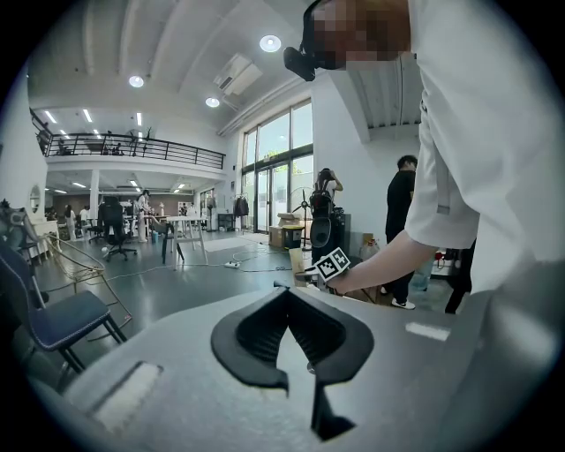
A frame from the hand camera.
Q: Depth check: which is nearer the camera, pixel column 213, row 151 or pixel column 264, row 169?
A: pixel column 264, row 169
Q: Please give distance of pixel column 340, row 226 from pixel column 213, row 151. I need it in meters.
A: 6.30
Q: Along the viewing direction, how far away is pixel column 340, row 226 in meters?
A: 2.08
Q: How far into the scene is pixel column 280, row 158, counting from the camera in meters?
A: 4.02
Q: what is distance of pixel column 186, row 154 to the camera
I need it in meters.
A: 4.46
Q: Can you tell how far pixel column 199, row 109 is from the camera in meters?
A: 4.10
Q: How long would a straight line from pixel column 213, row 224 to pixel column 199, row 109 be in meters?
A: 5.17
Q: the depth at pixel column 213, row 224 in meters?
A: 5.56
